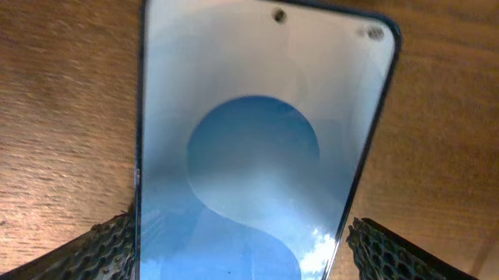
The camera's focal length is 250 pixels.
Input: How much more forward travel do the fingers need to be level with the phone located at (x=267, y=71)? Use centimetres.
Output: 1 cm
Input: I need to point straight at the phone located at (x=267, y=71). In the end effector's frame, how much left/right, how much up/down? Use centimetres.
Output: 1 cm to the right and 6 cm up
